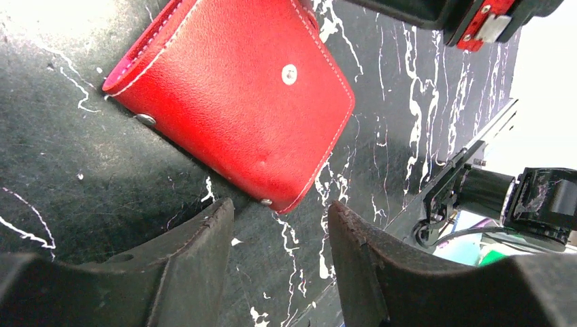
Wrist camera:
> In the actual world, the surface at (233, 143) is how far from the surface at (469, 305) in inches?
The segment joining the surface at (233, 143) and the surface at (469, 305) has a length of 4.0 in.
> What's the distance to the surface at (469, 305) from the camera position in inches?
The scene depth at the surface at (469, 305) is 1.6 in.
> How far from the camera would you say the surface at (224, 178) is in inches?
The surface at (224, 178) has a depth from the camera of 5.8 in.
